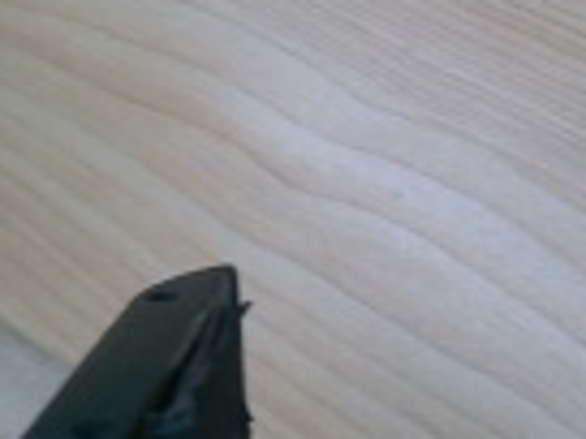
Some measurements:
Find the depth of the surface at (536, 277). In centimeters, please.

approximately 18.8 cm

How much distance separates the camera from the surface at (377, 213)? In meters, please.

approximately 0.204 m

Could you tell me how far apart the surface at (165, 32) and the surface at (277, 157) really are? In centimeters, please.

approximately 5.2 cm

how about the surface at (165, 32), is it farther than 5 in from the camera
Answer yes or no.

yes

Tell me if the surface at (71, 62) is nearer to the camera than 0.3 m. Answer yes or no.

yes

